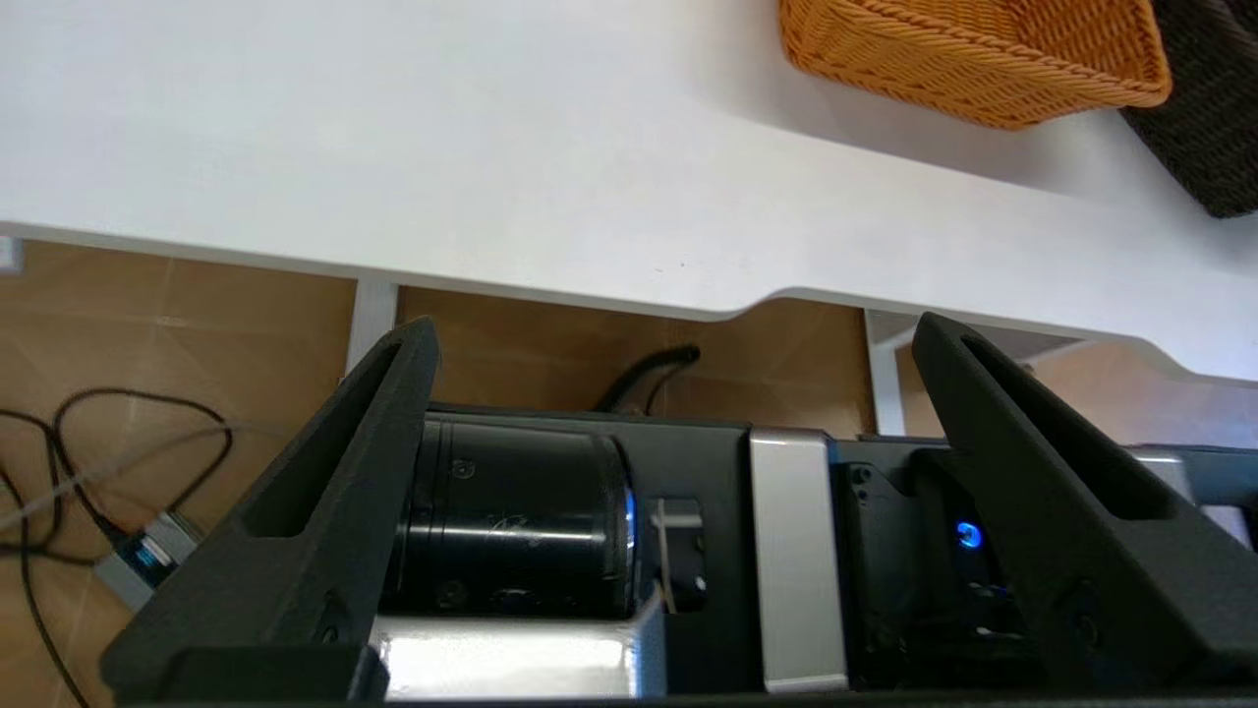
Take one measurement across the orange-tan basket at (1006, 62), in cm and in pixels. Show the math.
Actual size ≈ 26.5 cm
Edges: (796, 64), (1167, 64)
Apparent size = 1167 - 796 = 371 px
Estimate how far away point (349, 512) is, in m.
0.080
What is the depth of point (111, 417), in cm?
83.4
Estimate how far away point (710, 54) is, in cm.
43.0
